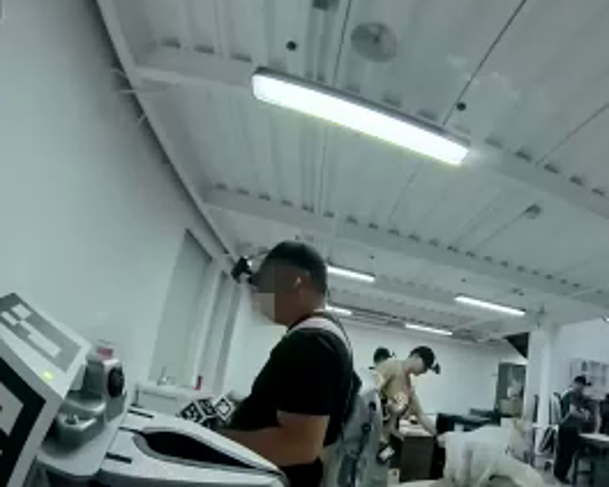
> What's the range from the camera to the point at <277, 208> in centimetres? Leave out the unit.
410
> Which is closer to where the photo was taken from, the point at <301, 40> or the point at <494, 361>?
point at <301, 40>
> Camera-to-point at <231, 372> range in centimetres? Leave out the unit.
576
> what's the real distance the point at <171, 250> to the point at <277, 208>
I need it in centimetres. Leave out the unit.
123
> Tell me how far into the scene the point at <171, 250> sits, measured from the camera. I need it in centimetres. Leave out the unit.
413
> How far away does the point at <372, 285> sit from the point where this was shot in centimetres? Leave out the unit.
484
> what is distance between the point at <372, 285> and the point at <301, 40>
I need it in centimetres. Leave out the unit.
345
